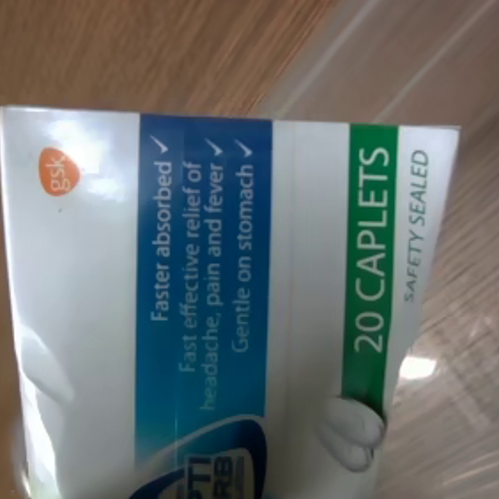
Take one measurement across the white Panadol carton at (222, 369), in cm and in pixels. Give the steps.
Actual size ≈ 4.4 cm
Edge pixels: (20, 360), (395, 378)
Size in pixels = sqrt((395 - 20)^2 + (378 - 360)^2) = 375 px
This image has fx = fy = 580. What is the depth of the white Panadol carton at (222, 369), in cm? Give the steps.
Distance from the camera = focal length * actual size / size in pixels = 580 * 4.4 / 375 = 6.8 cm
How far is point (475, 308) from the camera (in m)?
0.183
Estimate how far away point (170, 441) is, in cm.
6.8
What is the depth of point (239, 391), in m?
0.068
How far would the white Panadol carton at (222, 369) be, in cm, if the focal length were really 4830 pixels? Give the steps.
Distance from the camera = focal length * actual size / size in pixels = 4830 * 4.4 / 375 = 56.7 cm
